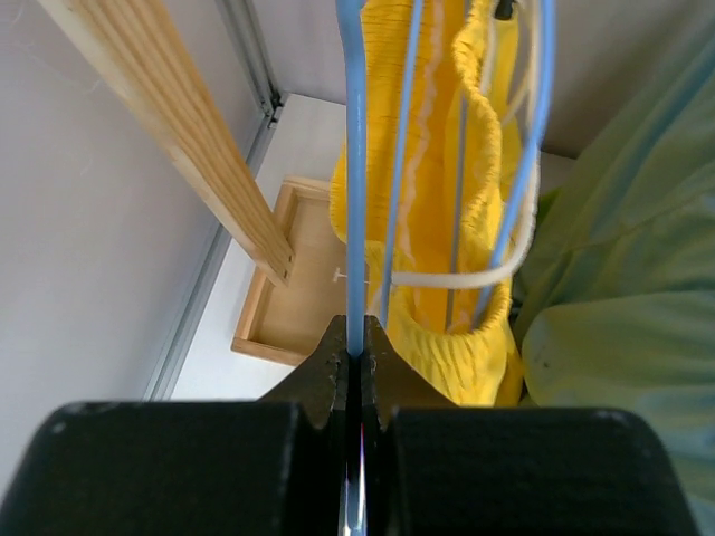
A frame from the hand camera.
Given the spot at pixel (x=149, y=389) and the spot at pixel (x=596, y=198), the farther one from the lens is the spot at pixel (x=149, y=389).
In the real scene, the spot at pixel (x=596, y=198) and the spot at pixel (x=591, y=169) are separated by 48 mm, point to point.
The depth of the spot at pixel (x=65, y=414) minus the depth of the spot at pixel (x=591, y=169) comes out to -376 mm.
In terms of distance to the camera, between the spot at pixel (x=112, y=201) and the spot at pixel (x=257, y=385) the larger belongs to the spot at pixel (x=257, y=385).
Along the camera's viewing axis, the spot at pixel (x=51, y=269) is 386 mm out.
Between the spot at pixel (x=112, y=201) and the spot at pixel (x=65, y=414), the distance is 472 mm.
